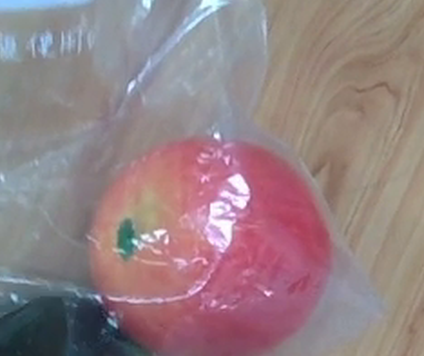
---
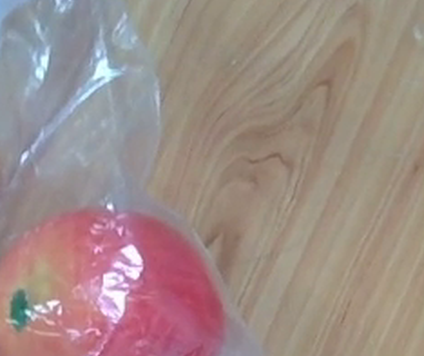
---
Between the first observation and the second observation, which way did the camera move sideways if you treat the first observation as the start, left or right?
Right.

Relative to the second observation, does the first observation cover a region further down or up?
Down.

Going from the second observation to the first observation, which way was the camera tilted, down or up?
Down.

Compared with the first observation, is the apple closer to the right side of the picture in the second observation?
No.

